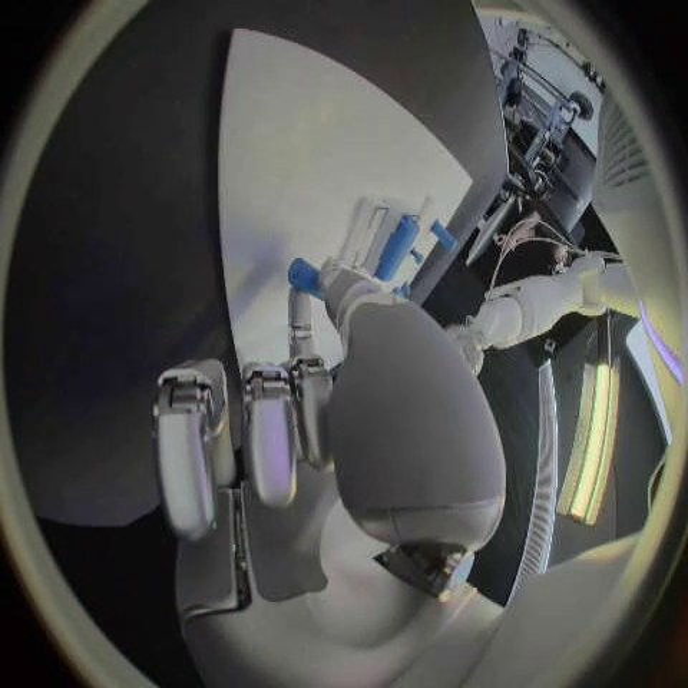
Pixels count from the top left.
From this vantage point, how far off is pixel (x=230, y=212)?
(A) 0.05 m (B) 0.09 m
B
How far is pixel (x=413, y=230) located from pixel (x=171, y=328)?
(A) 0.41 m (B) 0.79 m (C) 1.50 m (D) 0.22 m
D
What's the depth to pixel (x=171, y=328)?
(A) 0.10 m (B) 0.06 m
A
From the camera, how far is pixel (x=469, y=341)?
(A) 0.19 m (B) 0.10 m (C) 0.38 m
C
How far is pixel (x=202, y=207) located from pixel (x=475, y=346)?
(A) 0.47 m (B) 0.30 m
A
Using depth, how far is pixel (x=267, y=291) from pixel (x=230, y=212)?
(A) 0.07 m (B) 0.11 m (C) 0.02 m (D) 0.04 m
A
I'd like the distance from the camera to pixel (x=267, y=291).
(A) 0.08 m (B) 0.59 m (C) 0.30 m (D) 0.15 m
D
